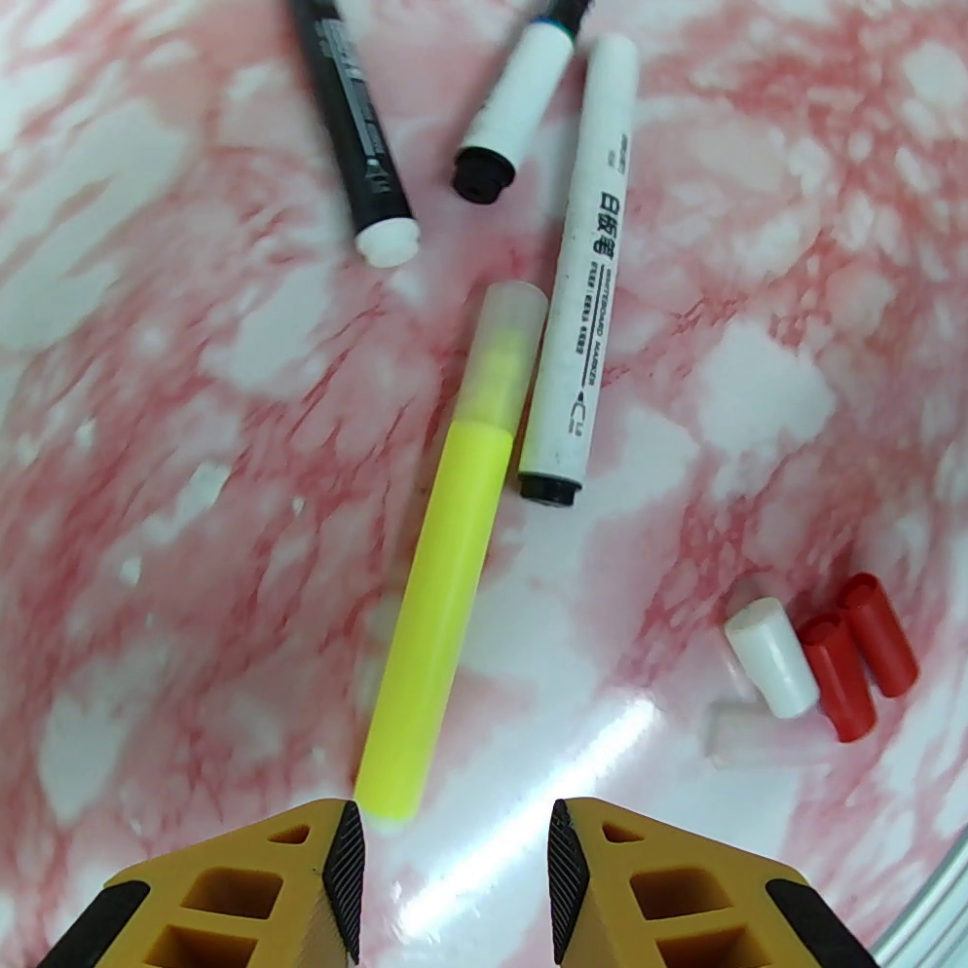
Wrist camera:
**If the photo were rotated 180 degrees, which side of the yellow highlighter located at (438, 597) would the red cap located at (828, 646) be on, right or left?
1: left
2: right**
1

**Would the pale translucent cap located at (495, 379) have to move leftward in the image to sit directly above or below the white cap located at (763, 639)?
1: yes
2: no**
2

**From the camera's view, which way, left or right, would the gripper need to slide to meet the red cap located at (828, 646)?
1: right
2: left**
1

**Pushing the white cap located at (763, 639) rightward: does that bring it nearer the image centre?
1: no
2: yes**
1

